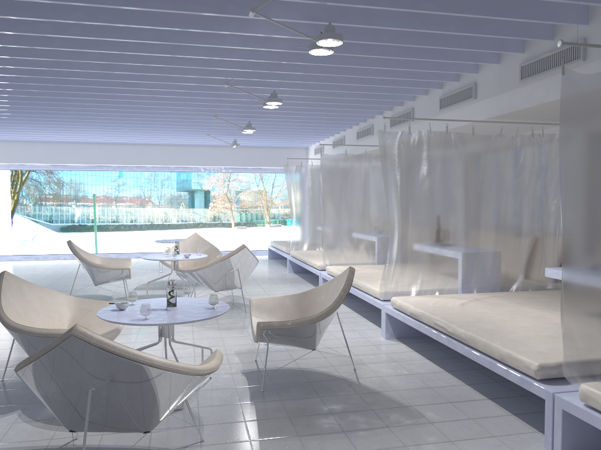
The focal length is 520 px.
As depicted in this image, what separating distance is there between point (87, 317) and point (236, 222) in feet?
31.3

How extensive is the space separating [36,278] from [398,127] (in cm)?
613

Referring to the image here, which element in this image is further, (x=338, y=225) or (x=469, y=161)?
(x=338, y=225)

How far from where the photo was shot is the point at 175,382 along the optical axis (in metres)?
2.18

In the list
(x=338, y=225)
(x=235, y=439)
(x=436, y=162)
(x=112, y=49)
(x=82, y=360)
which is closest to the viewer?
(x=82, y=360)

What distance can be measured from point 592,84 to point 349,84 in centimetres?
319

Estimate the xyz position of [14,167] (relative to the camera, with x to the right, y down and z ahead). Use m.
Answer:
(-5.85, -1.17, 10.66)

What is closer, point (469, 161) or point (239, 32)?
point (239, 32)

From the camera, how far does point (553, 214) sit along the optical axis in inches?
198

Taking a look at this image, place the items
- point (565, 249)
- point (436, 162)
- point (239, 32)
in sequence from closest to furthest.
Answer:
point (565, 249)
point (239, 32)
point (436, 162)

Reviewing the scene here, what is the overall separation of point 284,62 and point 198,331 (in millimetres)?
2594

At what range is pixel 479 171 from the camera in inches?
191

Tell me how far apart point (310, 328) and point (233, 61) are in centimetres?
273

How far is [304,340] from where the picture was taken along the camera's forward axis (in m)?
3.42

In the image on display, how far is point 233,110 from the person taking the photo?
7.26 m

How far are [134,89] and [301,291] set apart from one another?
3324 mm

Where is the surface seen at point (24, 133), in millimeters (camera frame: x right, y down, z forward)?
(-5064, -1688, 9564)

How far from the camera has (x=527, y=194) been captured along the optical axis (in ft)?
16.2

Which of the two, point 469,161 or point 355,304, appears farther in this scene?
point 355,304

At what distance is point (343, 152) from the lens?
9.22m

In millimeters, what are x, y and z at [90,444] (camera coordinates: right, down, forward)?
(-1061, 1109, 2625)

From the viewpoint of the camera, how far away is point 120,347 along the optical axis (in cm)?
203

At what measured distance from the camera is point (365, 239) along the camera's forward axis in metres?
6.96
